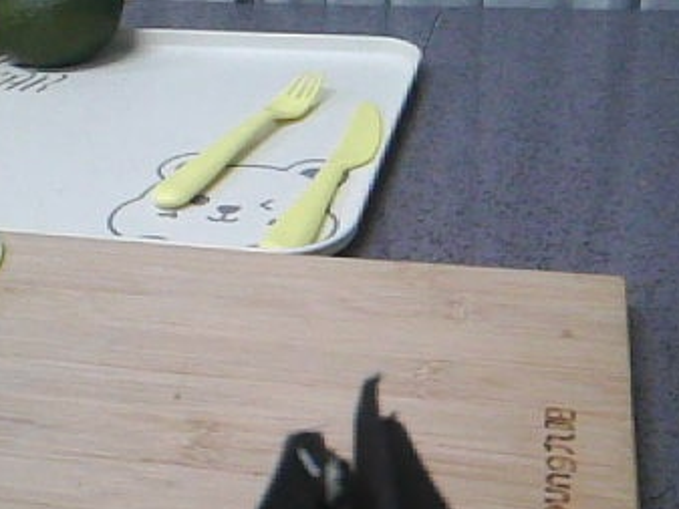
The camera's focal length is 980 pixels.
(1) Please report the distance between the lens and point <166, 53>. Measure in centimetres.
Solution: 67.5 centimetres or so.
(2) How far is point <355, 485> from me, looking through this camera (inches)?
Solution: I'd estimate 3.9 inches.
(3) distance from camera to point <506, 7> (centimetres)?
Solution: Roughly 72.5 centimetres.
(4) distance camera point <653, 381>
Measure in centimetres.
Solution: Approximately 37.2 centimetres.
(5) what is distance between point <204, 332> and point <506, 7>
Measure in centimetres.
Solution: Just about 43.6 centimetres.
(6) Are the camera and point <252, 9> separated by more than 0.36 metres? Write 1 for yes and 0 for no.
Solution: 1
